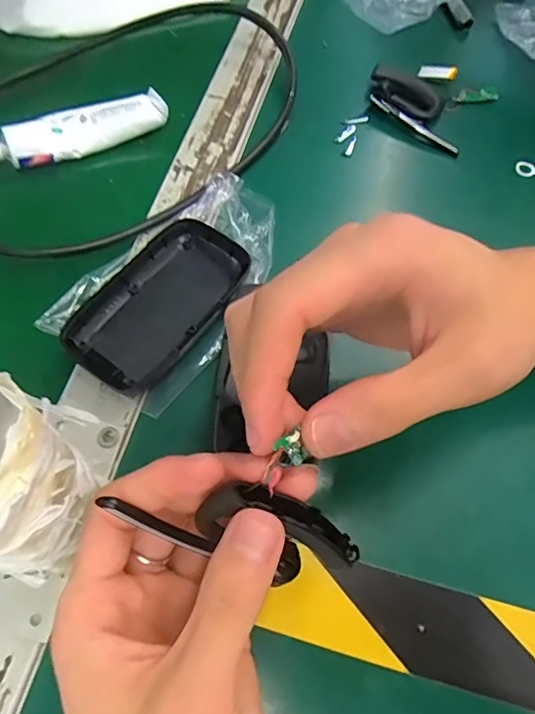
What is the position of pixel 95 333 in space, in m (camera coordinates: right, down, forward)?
(-0.094, -0.013, 0.272)

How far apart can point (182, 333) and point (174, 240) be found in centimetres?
5.9

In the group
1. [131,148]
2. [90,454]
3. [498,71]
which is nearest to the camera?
[90,454]

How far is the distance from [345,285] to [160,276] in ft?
0.544

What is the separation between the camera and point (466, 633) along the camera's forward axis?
229mm

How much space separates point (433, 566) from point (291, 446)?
0.125 metres

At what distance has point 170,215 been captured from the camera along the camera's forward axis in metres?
0.309

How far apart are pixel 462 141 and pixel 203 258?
0.200m

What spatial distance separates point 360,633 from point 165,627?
0.294 feet

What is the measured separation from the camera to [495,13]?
16.97 inches

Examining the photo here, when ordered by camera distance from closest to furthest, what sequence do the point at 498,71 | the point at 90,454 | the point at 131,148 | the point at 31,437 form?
the point at 31,437
the point at 90,454
the point at 131,148
the point at 498,71

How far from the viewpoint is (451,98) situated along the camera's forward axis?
0.382 metres

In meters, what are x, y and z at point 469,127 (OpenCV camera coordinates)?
(0.138, -0.157, 0.363)

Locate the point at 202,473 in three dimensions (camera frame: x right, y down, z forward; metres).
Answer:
(-0.021, 0.037, 0.158)

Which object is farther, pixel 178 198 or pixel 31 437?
pixel 178 198

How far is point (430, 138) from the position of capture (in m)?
0.357

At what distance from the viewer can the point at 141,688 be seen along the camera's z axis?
0.481 feet

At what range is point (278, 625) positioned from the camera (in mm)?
218

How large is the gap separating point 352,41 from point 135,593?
0.419m

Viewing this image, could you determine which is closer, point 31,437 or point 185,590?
point 31,437

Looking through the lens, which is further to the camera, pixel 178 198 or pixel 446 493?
pixel 178 198

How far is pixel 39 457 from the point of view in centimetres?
15.0

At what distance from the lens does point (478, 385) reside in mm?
166
